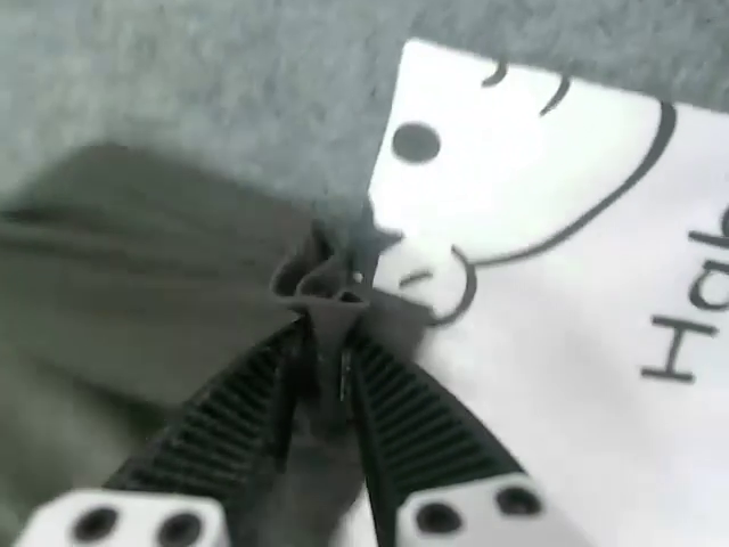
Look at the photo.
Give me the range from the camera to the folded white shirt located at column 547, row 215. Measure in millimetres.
121
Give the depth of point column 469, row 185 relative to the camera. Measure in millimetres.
120
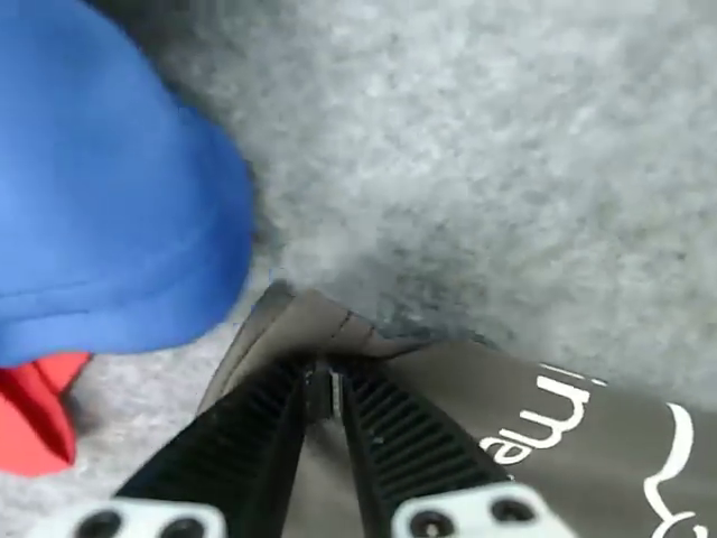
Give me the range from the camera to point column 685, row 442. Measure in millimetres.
130
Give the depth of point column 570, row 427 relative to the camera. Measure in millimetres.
127
